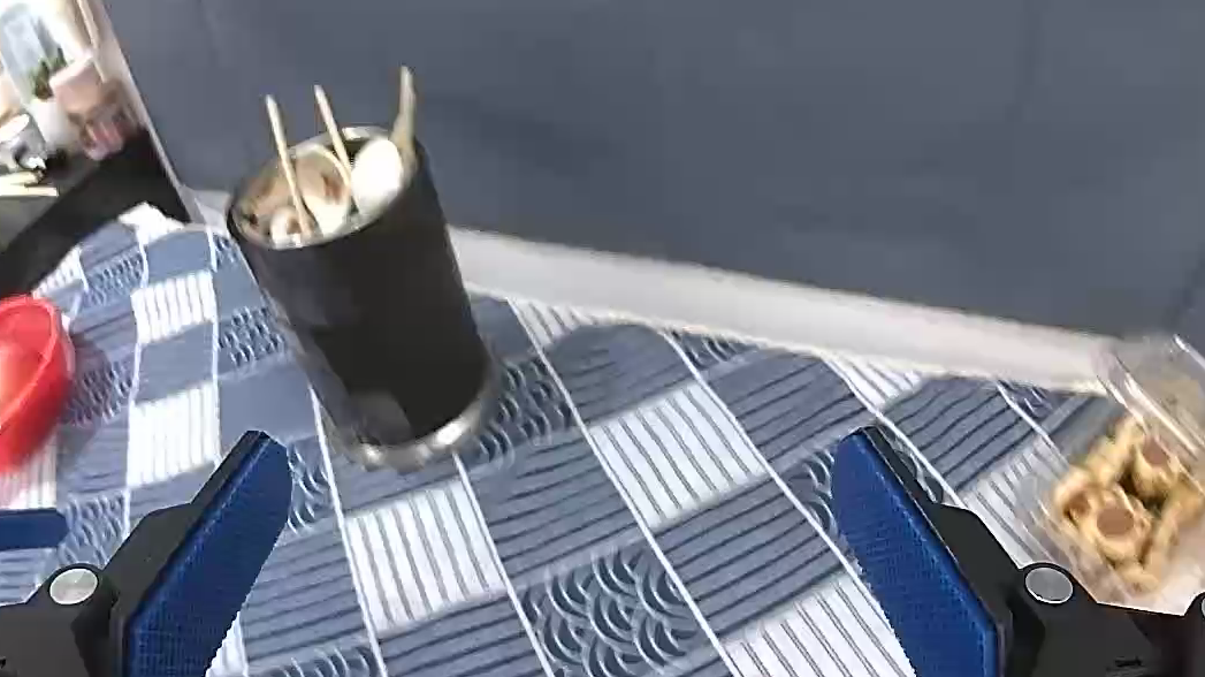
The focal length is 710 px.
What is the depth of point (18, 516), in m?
0.210
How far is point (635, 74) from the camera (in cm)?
39.0
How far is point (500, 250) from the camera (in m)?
0.528
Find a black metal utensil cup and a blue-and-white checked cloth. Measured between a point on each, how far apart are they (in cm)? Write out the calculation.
Black metal utensil cup: at (371, 301), depth ≈ 32.1 cm
Blue-and-white checked cloth: at (569, 607), depth ≈ 30.4 cm
Difference in the image plane ≈ 17.2 cm
Depth difference = 32.1 − 30.4 = 1.7 cm
Distance = √(difference in the image plane² + depth difference²) = √(17.2² + 1.7²) = 17.3 cm
